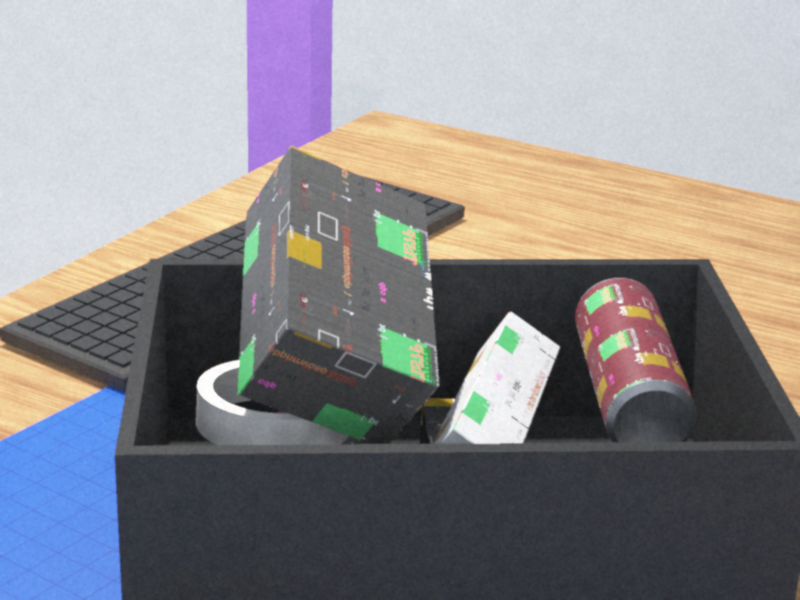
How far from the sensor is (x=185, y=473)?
89.5 centimetres

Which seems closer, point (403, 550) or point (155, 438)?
point (403, 550)

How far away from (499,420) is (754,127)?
3.148 m

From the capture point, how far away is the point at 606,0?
502.7 cm

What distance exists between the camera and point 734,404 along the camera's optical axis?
1.049m

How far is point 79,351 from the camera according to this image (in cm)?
122.9

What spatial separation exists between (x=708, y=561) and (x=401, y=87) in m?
3.331

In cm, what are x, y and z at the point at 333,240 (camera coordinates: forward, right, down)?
(99.0, -3.9, -3.5)

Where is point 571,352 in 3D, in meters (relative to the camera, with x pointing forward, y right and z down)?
(1.162, 0.119, 0.036)

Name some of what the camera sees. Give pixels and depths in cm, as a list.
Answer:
- can (634, 364): 97.6 cm

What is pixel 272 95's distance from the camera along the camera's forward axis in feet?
9.062

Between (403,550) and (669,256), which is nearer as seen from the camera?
(403,550)

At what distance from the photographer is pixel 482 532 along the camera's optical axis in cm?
92.2

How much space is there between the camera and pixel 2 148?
3714mm

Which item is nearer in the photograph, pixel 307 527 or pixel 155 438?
pixel 307 527

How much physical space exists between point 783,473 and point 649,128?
310.8cm

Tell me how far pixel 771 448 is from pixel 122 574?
0.361 metres

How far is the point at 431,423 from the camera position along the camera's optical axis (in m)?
1.067
